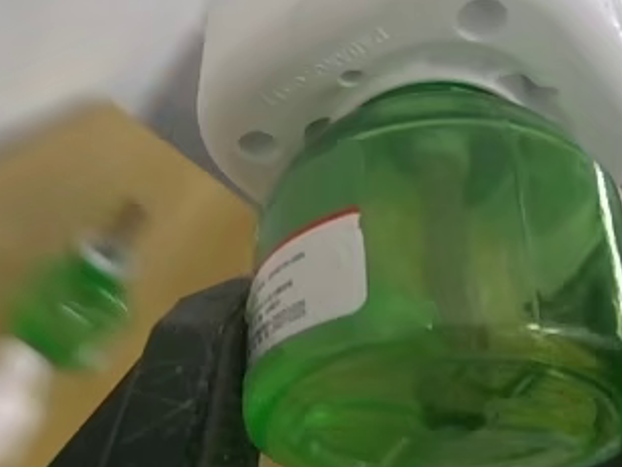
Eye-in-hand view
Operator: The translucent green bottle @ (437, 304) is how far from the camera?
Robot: 0.067 m
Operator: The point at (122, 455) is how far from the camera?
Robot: 0.064 m
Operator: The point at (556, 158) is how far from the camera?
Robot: 0.078 m
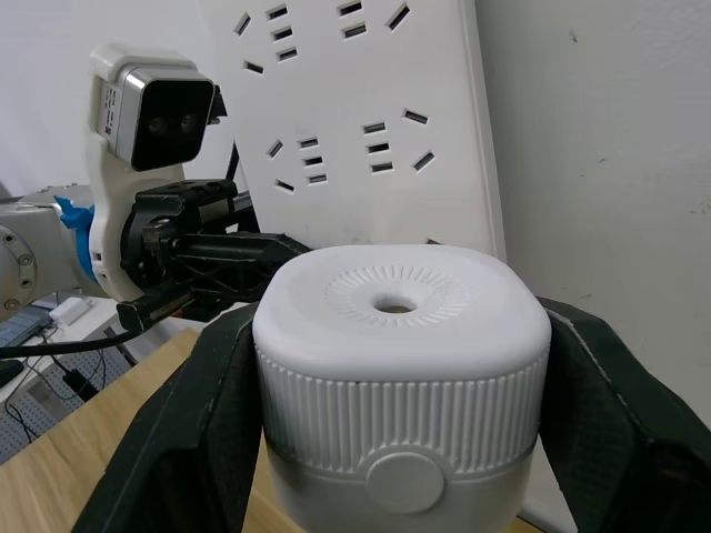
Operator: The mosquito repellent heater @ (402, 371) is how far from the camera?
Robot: 0.066 m
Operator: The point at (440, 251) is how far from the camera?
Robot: 0.109 m
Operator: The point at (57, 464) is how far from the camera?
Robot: 0.485 m
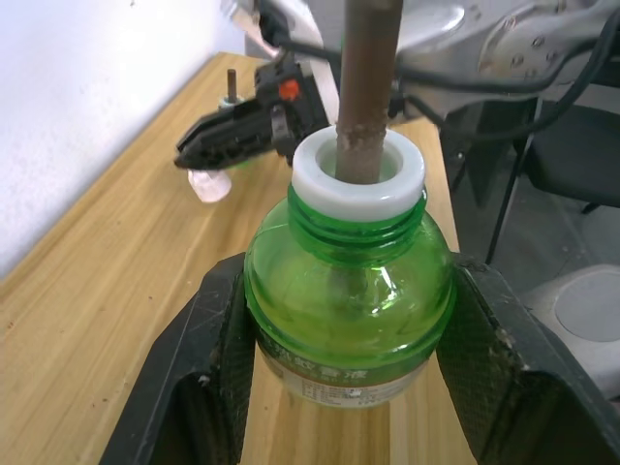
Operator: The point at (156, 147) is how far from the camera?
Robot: 0.340 m
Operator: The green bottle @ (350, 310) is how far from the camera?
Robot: 0.065 m
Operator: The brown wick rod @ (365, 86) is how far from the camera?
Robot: 0.055 m
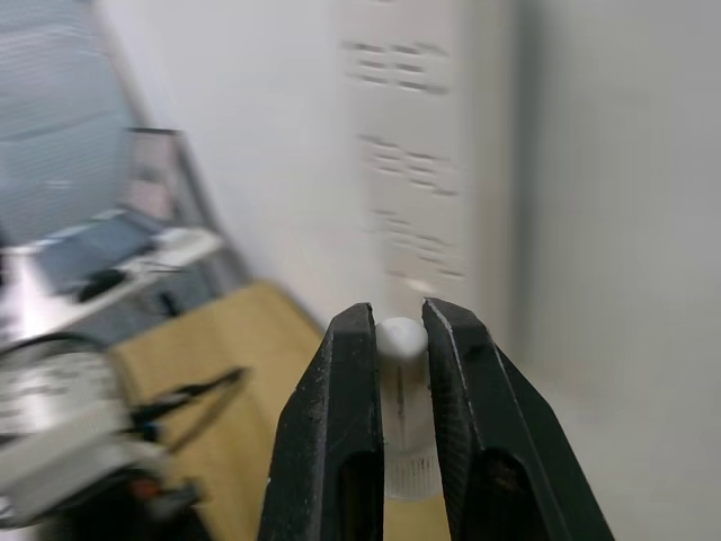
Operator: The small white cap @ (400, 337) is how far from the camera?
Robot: 0.090 m
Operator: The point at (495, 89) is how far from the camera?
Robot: 0.147 m
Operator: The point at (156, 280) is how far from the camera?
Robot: 0.887 m
